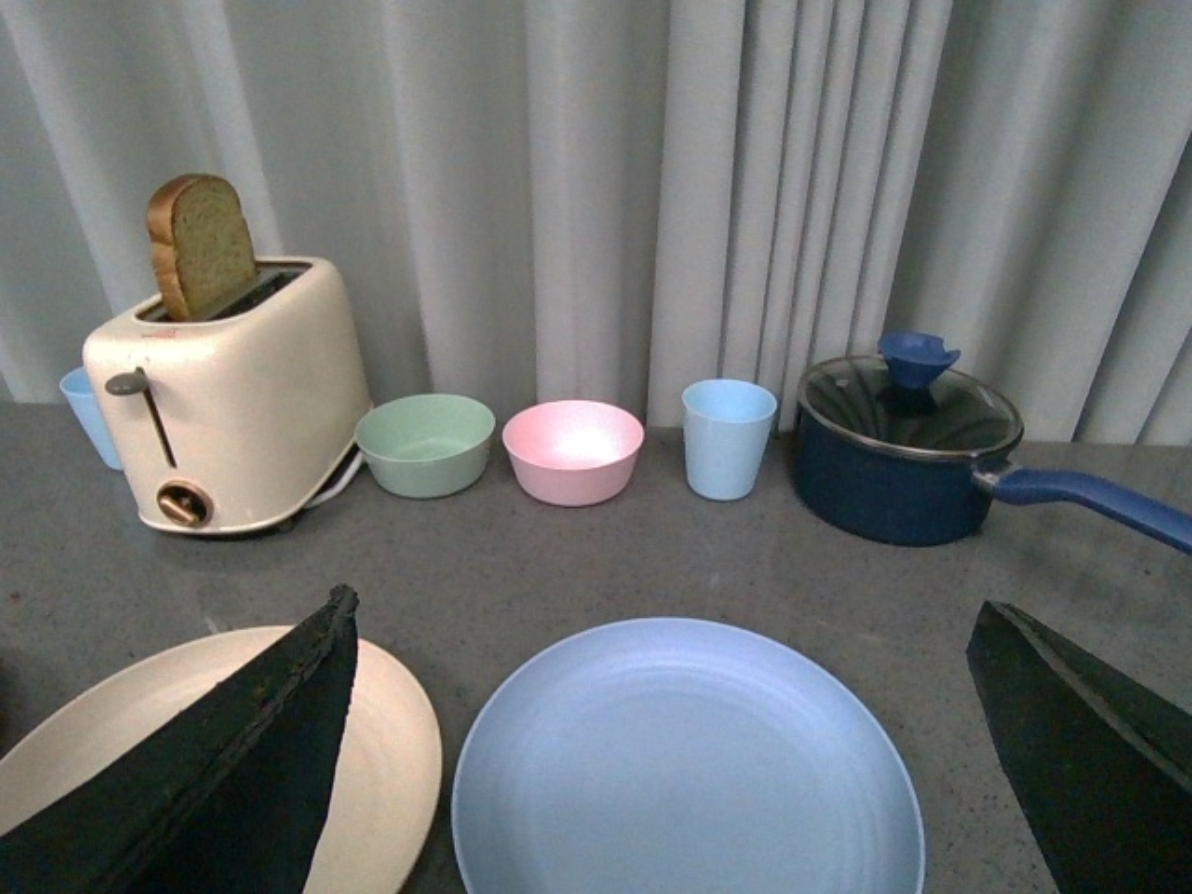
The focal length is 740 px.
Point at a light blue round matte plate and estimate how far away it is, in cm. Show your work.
Pixel: (688, 762)
Edges: (460, 756), (898, 756)
Apparent size = 898 - 460 = 438 px
Physical size ~ 22.3 cm
Depth = focal length * physical size / apparent size = 740 * 22.3 / 438 = 37.7 cm
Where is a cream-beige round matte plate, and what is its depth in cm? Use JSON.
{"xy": [395, 757], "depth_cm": 38.7}
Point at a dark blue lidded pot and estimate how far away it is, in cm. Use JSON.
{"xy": [906, 455], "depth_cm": 52.3}
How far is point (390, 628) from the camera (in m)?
0.488
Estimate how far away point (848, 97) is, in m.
0.549
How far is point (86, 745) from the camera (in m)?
0.385
